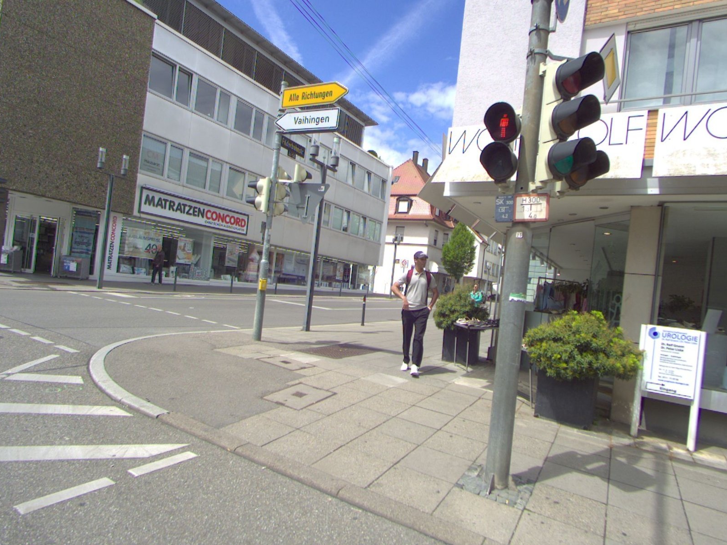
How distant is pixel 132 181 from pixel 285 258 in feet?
39.3

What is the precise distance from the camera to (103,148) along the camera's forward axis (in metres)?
17.4

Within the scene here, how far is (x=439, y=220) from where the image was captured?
46764mm

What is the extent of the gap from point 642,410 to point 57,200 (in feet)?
62.3

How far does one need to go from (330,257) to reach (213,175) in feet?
37.2

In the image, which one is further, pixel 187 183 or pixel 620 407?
pixel 187 183

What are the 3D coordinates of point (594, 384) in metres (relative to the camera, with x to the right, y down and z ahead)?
(2.54, 1.19, 4.92)

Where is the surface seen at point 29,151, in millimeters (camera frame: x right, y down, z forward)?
(-11362, -3934, 15320)

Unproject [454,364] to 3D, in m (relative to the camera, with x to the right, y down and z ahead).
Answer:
(1.60, 1.57, 7.87)

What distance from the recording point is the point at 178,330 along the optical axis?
8.89m

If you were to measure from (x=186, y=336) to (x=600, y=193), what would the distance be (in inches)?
273

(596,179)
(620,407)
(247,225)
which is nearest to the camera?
(596,179)

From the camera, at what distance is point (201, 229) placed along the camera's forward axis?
71.4 ft

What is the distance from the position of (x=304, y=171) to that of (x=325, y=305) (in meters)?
12.7

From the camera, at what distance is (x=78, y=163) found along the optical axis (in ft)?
54.7

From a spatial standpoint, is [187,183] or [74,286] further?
[187,183]

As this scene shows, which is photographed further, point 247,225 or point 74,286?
point 247,225

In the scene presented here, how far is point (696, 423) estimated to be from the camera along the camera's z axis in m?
4.61

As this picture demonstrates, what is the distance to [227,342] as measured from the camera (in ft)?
24.9

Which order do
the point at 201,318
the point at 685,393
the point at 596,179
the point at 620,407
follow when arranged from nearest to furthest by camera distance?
the point at 596,179 → the point at 685,393 → the point at 620,407 → the point at 201,318

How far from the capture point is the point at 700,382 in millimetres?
4638

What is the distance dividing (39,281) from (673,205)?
1785cm

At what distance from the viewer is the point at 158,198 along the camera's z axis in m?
19.7
